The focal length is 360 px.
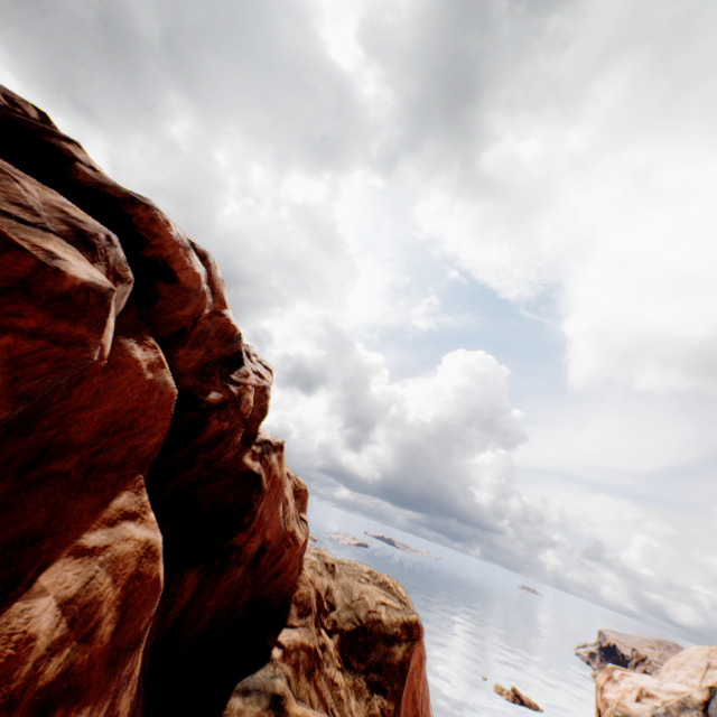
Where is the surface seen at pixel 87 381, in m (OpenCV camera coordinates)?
(-3.89, 0.33, 5.16)

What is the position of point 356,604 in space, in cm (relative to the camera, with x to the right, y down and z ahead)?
(-8, 1207, 1759)

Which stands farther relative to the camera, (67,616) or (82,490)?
(82,490)

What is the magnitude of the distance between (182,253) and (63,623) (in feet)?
20.9

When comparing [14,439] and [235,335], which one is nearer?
[14,439]

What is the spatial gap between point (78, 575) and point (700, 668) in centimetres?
8317

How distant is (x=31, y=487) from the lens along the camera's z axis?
496 centimetres

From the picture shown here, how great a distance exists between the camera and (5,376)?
3.33m

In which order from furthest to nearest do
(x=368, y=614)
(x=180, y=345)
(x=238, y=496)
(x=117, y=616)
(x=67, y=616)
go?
(x=368, y=614)
(x=238, y=496)
(x=180, y=345)
(x=117, y=616)
(x=67, y=616)

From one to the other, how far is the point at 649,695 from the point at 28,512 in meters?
40.5

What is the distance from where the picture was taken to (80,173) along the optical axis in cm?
619

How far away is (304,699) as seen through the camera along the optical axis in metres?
11.3

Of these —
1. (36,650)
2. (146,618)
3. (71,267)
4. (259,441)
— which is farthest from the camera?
(259,441)

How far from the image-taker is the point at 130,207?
258 inches

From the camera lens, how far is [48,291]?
11.0 feet

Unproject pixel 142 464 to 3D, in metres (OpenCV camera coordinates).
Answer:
(-4.21, 2.07, 7.00)

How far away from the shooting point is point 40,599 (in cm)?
433

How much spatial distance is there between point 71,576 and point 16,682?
44.7 inches

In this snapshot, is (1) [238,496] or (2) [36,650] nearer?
(2) [36,650]

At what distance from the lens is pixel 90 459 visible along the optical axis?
226 inches

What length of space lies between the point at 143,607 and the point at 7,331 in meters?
5.05

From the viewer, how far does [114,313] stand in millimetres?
5484

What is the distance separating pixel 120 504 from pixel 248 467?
5.21 metres
